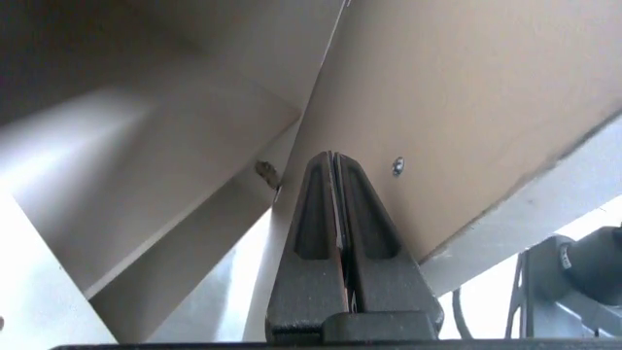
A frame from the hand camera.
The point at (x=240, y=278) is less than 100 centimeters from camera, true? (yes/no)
Yes.
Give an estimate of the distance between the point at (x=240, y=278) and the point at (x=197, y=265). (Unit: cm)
14.3 centimeters.
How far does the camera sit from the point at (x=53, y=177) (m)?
0.329 meters.
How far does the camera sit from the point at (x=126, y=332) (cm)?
48.8 centimeters.
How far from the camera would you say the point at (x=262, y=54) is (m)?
0.500 meters.
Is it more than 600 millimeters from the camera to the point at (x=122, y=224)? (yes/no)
No.
